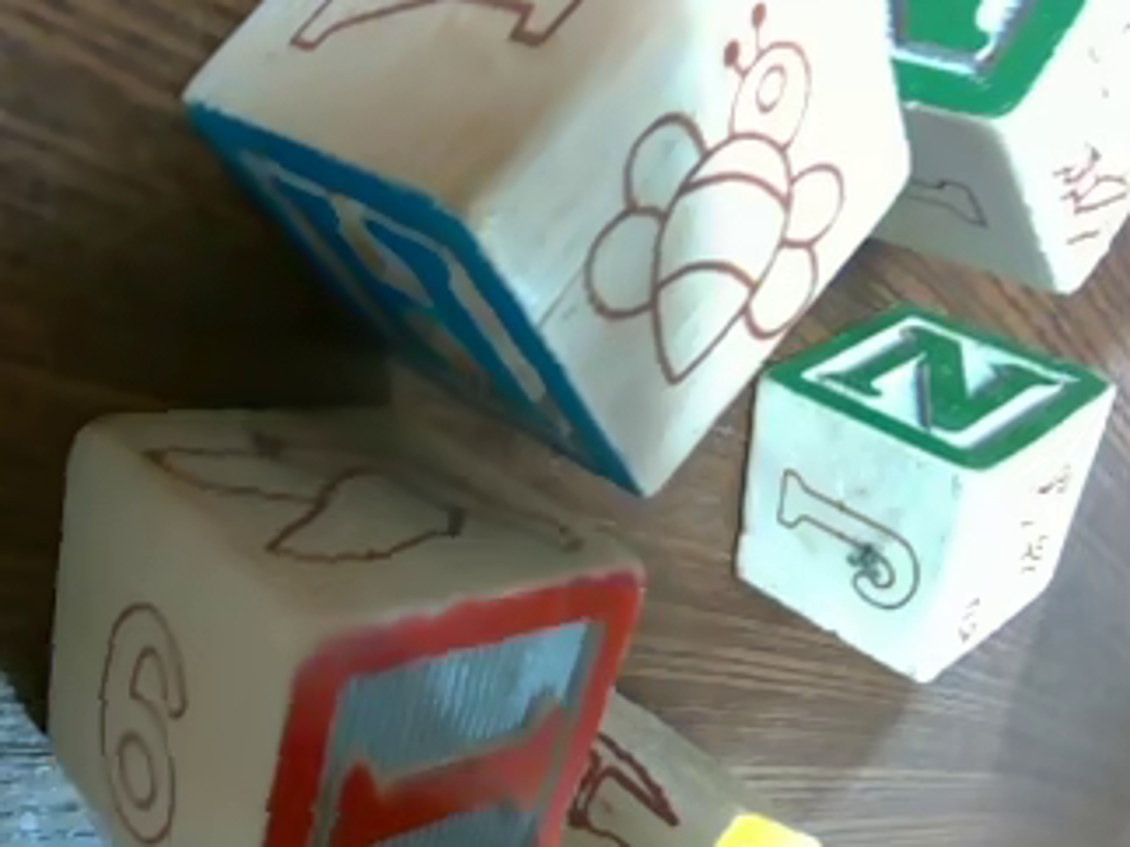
Which one is closer to the lens, the cream cube near (928, 428) or the pale letter cube near (344, 621), in this image? Tell me briefly.
Answer: The pale letter cube, by the look of it.
Is the cream cube near (928, 428) more than 2 cm in width? True or false?
Answer: true
Estimate, in the real 3D scene, the distance from the pale letter cube near (344, 621) to the cream cube near (928, 428). Answer in a sentence.
Answer: I get 8.2 cm.
